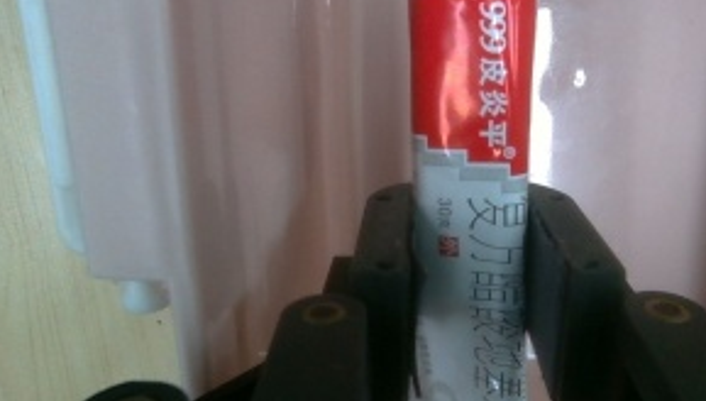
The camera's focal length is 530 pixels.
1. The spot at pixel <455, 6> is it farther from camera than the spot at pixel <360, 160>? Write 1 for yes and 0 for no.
0
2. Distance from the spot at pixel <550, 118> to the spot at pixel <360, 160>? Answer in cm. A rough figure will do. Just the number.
7
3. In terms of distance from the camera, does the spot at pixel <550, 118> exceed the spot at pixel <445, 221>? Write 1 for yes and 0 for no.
1
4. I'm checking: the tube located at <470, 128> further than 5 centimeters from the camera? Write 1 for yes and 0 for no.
1
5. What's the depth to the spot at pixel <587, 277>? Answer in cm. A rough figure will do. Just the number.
7
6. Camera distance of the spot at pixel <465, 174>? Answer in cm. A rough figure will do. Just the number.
8
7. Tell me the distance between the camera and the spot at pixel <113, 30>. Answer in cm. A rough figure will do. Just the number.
7
